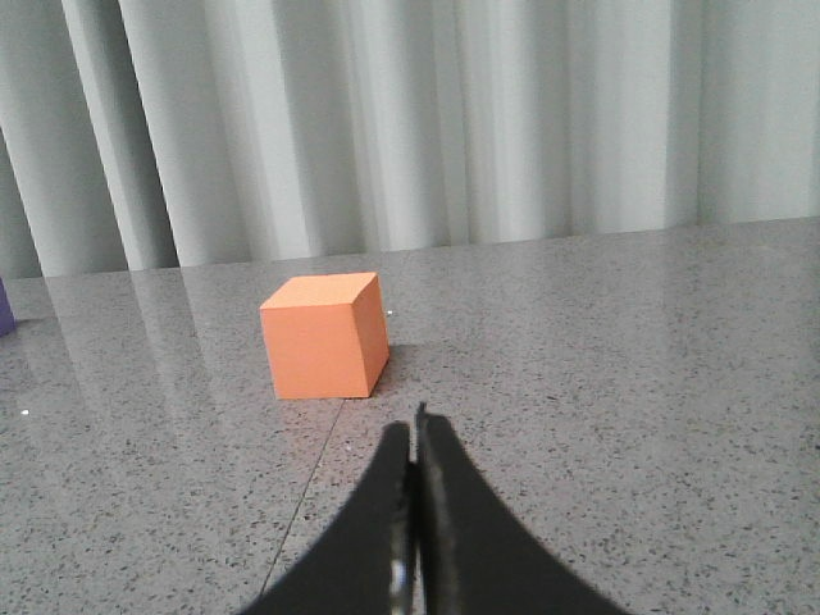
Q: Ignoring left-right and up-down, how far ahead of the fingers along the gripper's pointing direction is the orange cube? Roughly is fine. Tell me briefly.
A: 24 cm along the approach axis.
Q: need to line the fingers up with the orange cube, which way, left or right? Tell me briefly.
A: Easy: left.
